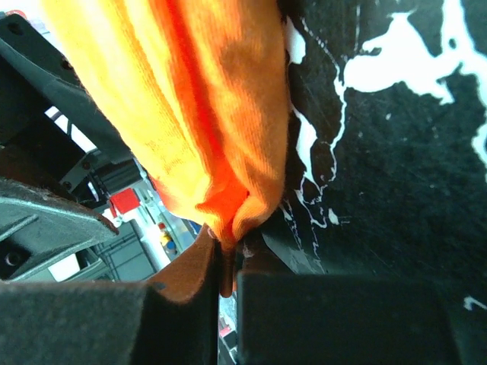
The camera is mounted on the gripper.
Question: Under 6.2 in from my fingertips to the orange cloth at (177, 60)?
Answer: yes

